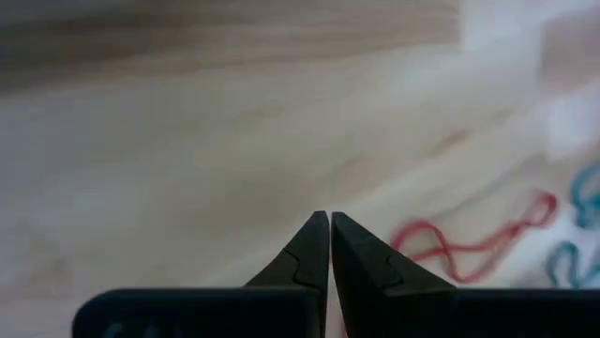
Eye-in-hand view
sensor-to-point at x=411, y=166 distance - 14 centimeters
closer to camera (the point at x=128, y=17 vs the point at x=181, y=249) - the point at x=128, y=17
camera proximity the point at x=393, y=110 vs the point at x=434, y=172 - the point at x=393, y=110
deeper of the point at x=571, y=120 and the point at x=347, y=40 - the point at x=571, y=120
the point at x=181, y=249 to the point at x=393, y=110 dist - 10 centimeters
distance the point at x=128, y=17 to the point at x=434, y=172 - 14 centimeters
